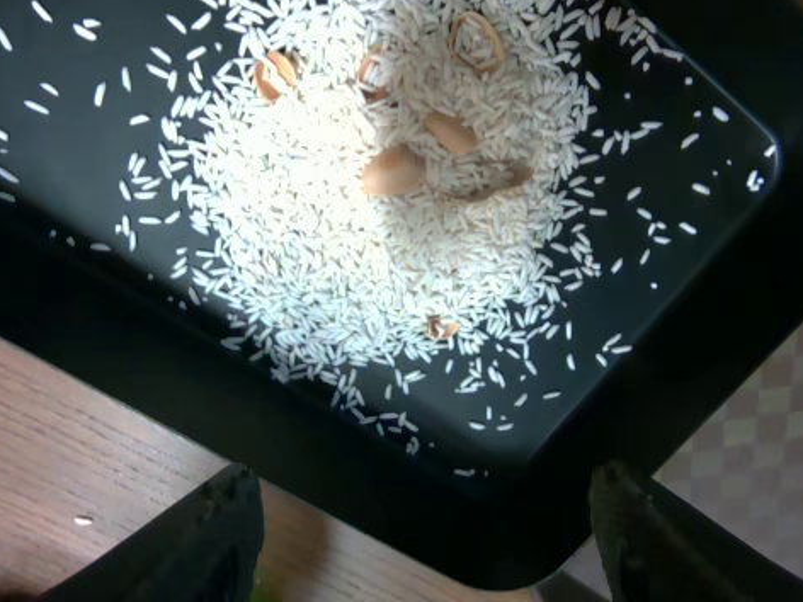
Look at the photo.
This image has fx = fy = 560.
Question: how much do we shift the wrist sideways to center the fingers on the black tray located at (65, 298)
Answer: I'd say 110 millimeters to the left.

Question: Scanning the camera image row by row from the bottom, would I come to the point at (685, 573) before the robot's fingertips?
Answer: Yes.

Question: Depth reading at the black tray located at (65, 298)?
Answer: Somewhere near 169 millimeters.

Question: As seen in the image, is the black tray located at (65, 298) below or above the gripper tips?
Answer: The black tray located at (65, 298) appears above the gripper tips in the image.

